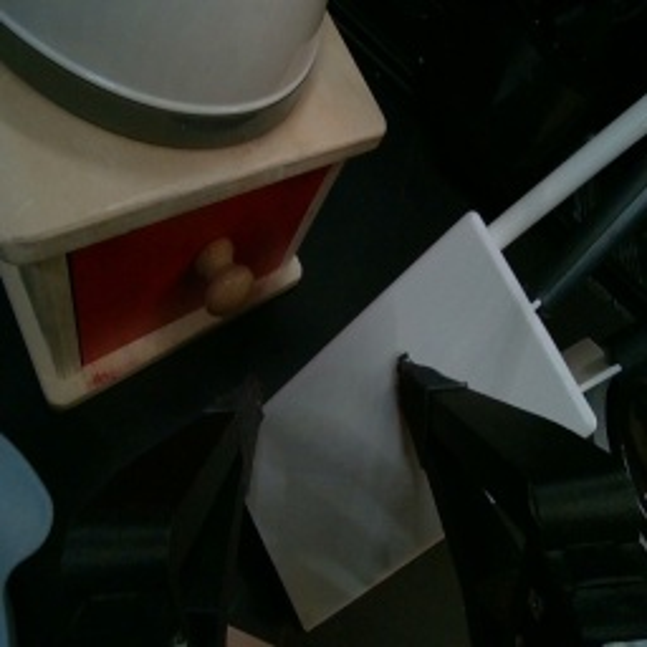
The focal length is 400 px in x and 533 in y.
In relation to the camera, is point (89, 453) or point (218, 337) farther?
point (218, 337)

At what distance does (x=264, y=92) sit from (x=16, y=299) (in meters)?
0.14

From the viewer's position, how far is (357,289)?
282 millimetres

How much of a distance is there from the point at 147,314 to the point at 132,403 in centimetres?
3.7

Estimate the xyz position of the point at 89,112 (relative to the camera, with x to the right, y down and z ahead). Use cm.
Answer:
(-6.4, -4.4, 10.8)

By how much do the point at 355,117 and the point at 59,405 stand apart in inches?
6.27

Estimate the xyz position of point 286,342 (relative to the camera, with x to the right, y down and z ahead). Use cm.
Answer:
(-2.2, 0.8, 24.3)

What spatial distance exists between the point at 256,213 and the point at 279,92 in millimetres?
49

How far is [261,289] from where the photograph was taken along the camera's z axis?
233 mm

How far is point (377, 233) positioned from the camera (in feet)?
1.01

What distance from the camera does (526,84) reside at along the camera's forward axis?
339 mm

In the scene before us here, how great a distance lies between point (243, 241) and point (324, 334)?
8.9 cm

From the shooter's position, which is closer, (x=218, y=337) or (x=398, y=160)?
(x=218, y=337)

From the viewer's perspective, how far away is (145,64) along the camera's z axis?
0.10 meters

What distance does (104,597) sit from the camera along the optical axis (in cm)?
6.9

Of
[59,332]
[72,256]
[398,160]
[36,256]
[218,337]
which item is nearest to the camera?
[36,256]

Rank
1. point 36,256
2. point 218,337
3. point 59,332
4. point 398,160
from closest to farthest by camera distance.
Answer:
point 36,256, point 59,332, point 218,337, point 398,160

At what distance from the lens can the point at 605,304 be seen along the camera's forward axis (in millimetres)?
451

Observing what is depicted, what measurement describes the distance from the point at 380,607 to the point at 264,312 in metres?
0.14

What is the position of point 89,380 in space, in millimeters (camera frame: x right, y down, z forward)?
(-108, 19, 181)

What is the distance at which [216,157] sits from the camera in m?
0.13

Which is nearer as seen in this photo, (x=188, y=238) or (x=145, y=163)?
(x=145, y=163)

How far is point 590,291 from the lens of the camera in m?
0.44
